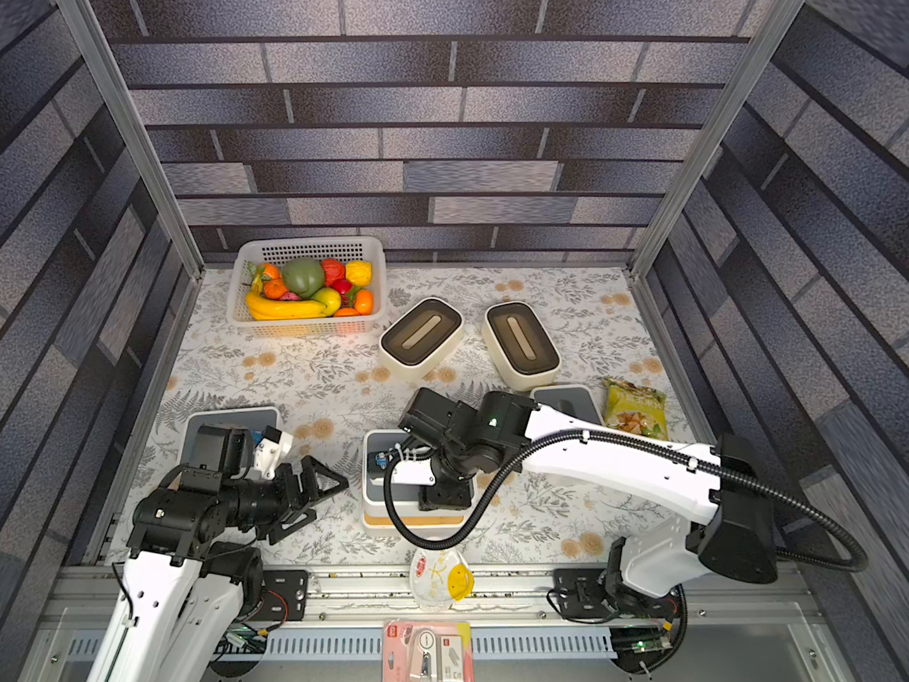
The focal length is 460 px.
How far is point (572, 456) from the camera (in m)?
0.477
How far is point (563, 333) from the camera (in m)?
1.102
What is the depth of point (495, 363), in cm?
102.5
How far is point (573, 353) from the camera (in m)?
1.067
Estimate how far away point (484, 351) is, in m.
1.062
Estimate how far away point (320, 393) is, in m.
0.999
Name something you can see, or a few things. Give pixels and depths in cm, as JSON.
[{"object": "orange toy fruit", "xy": [364, 301], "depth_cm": 108.5}, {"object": "yellow toy banana", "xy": [261, 309], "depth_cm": 102.0}, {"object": "yellow-green toy lemon", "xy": [329, 295], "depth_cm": 106.1}, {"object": "white plastic fruit basket", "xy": [281, 285], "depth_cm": 109.7}, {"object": "aluminium rail", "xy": [500, 585], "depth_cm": 78.1}]
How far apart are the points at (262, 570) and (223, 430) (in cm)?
26.9
